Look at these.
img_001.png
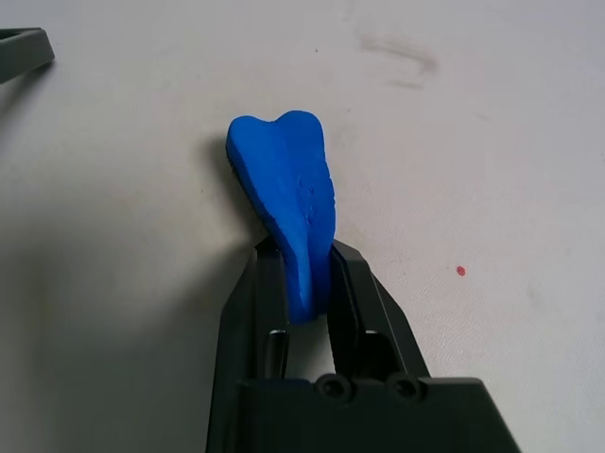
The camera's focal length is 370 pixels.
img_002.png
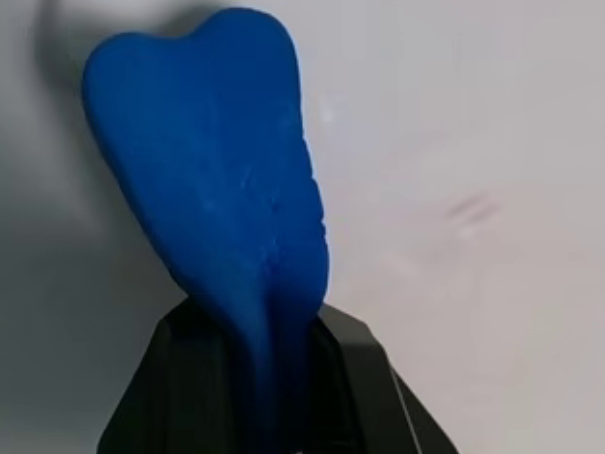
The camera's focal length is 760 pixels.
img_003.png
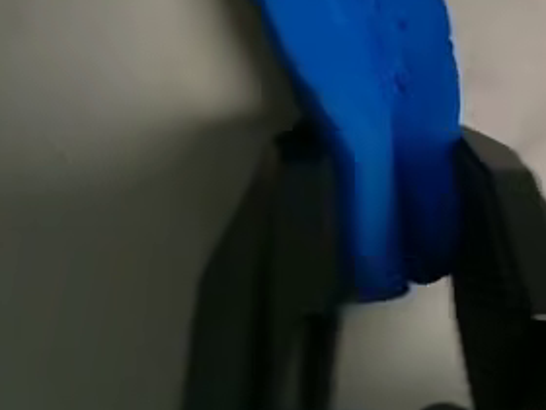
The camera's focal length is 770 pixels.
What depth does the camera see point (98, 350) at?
Depth: 15.4 cm.

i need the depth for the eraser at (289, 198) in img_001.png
Around 12.5 cm.

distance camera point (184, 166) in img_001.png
The camera is 15.4 cm from point (184, 166) in img_001.png.

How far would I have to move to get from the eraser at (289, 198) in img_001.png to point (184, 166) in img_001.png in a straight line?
Just about 5.5 cm.

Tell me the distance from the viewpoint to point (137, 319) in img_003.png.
Looks like 15.3 cm.

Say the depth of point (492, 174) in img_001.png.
Roughly 17.0 cm.

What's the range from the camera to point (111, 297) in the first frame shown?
Roughly 13.6 cm from the viewpoint.

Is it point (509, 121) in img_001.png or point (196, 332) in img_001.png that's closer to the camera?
I'd say point (196, 332) in img_001.png.

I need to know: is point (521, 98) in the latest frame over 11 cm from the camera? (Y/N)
Y

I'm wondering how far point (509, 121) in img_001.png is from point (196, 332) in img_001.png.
approx 17.2 cm

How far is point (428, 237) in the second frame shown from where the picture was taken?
Maybe 15.0 cm.

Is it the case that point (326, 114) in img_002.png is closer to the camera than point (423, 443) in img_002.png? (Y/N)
N

